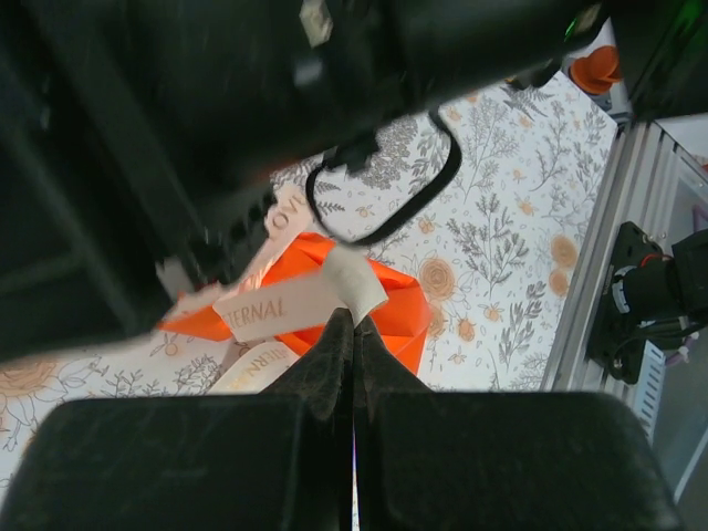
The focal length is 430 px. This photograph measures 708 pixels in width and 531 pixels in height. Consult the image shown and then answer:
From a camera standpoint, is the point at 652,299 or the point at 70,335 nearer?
the point at 70,335

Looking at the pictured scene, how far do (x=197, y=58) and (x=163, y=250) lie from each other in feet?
0.14

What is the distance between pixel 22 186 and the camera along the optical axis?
0.09 meters

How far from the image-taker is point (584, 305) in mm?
481

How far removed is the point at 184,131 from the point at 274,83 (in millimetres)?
24

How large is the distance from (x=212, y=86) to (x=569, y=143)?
1.839 feet

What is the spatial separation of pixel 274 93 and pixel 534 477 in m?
0.09

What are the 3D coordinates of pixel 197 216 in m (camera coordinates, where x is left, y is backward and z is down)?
(0.035, -0.099, -0.011)

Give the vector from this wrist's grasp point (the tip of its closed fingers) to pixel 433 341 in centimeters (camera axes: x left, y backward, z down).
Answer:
(-7.4, -24.3, 4.9)

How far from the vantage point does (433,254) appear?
1.369 feet

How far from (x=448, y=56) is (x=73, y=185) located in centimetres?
8.8

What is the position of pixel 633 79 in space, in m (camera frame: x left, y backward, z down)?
(-0.066, -0.099, -0.043)

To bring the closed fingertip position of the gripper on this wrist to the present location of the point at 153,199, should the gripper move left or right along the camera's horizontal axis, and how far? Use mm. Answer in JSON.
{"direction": "left", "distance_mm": 45}

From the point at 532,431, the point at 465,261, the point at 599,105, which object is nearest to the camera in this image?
the point at 532,431

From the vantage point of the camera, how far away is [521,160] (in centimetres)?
50.3

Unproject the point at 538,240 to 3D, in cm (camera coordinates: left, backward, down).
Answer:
(-20.9, -47.9, -2.9)

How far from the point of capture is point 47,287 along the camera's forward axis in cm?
10.8

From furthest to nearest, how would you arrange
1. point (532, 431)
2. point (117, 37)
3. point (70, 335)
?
point (70, 335)
point (117, 37)
point (532, 431)

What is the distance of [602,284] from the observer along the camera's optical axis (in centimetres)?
49.9

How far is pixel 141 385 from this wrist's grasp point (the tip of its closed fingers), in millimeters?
212

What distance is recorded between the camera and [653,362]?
0.50m

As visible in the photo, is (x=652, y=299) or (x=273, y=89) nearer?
(x=273, y=89)

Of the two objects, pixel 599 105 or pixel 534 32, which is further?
pixel 599 105

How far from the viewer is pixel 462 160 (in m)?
0.47

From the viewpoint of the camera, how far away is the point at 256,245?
143 millimetres

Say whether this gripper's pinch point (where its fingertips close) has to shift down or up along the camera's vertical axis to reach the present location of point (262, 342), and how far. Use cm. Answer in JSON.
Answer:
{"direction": "down", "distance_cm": 3.9}

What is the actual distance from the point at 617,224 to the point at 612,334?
0.16 metres
